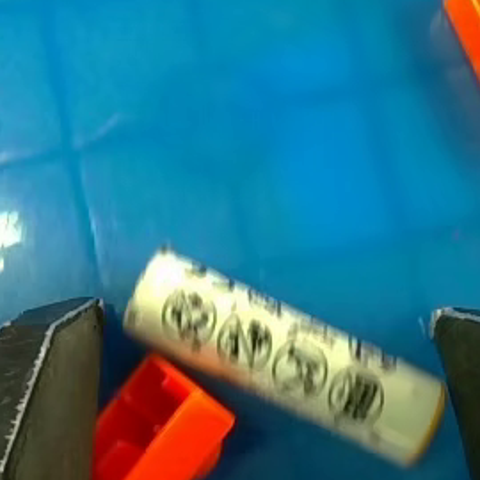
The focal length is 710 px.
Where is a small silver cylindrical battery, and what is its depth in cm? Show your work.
Location: (189, 312)
Opposite edges: (136, 286), (434, 428)
Size in pixels = √((434 − 136)² + (428 − 286)²) = 330 px
Actual size ≈ 4.7 cm
Distance = focal length × actual size / size in pixels = 710 × 4.7 / 330 = 10.1 cm
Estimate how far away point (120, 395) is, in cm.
10.8
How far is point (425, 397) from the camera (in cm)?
9.9
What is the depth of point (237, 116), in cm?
11.6
